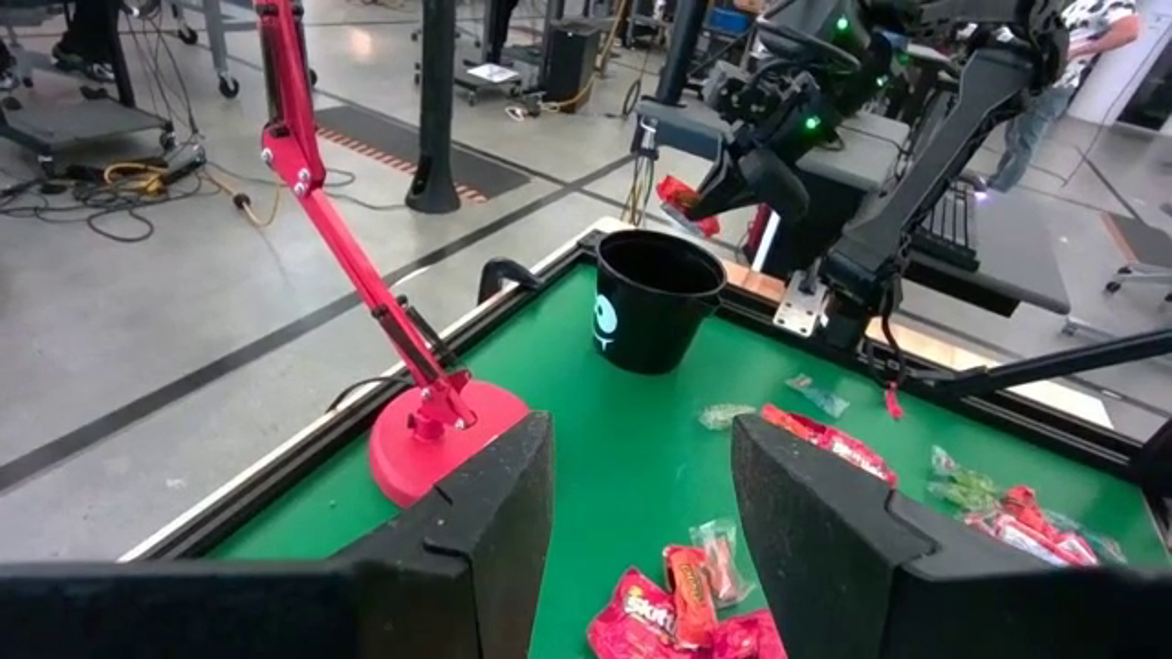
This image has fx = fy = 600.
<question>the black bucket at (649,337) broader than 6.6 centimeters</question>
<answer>Yes</answer>
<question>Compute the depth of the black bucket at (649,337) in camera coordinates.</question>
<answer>63 centimeters</answer>
